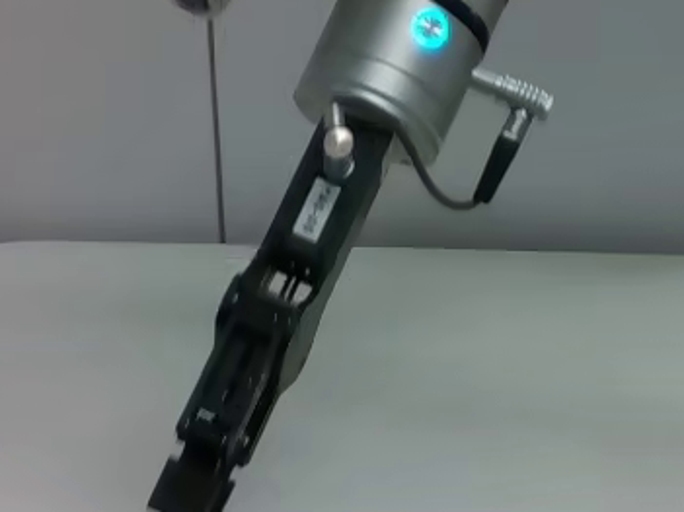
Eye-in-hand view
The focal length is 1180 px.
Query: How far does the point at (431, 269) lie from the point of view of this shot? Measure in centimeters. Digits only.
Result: 72.0
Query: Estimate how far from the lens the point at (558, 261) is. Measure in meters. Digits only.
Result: 0.725
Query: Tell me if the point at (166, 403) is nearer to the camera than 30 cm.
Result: no
